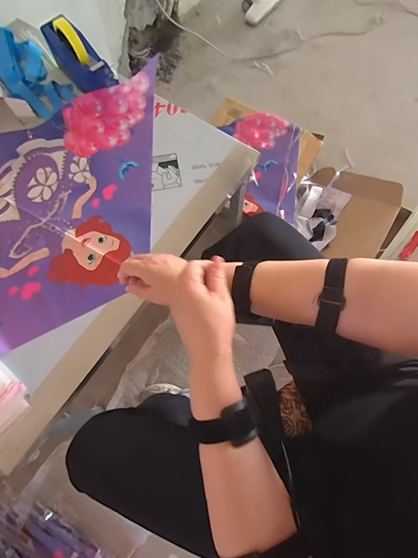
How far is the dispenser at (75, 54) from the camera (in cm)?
70.8
